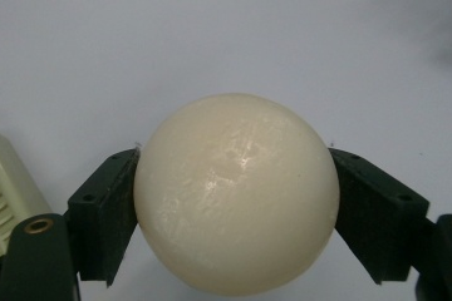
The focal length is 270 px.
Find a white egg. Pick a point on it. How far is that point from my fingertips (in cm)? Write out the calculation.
Where the fingertips would meet: pixel (226, 166), depth ~ 11.2 cm
White egg: pixel (236, 190), depth ~ 7.2 cm
Forward = object depth - fingertip depth = 7.2 - 11.2 = -4.0 cm
Right of the fingertips ~ -0.1 cm
Down from the fingertips ~ 0.4 cm
Distance = sqrt(forward**2 + right**2 + down**2) = sqrt((-4.0)**2 + (-0.1)**2 + 0.4**2) = 4.0 cm
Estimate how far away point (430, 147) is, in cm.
19.9
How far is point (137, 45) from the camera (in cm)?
25.3
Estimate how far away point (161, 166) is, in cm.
8.0
